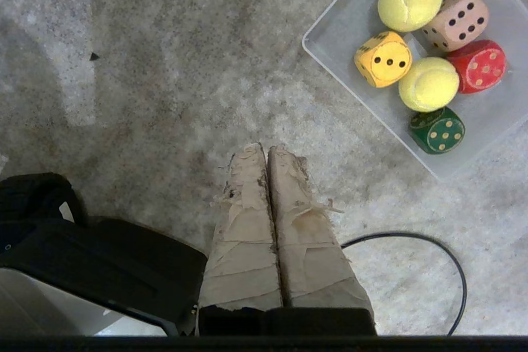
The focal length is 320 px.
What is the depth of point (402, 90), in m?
0.393
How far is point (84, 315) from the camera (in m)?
0.281
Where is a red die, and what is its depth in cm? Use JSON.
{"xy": [478, 60], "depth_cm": 36.4}
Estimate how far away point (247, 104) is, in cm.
44.6
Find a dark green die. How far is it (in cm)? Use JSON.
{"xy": [436, 126], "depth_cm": 39.6}
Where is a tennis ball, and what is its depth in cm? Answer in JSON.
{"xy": [427, 87], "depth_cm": 37.3}
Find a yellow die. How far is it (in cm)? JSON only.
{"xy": [383, 58], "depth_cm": 36.4}
